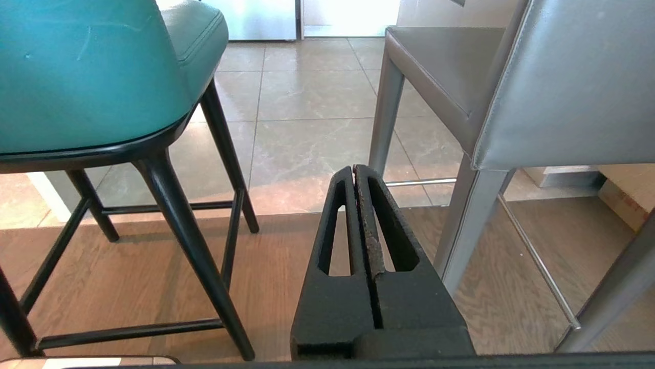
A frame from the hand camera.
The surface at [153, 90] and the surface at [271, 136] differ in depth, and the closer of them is the surface at [153, 90].
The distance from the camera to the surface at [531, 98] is 0.307 metres.
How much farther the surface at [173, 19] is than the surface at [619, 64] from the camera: 0.180 metres.
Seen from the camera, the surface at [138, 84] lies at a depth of 0.311 metres.
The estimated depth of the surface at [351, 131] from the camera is 1.395 metres.
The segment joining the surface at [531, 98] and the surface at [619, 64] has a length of 0.077 metres.
